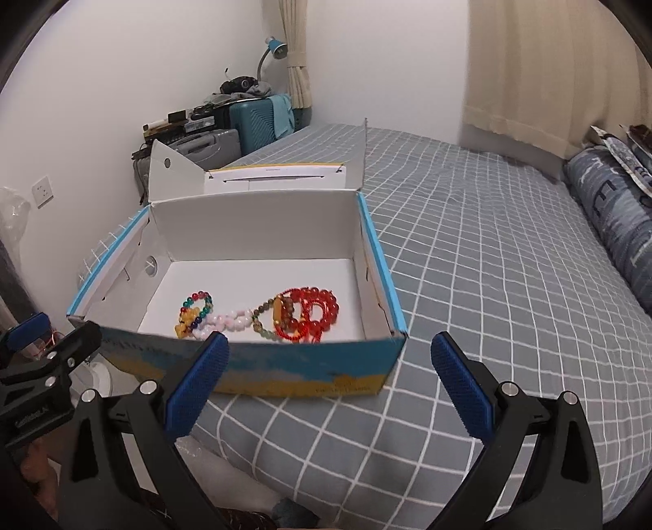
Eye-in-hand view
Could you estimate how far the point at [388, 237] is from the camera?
About 18 inches.

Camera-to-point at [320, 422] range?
About 8 inches.

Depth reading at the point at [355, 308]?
About 13 inches.

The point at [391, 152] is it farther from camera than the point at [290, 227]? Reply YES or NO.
YES.

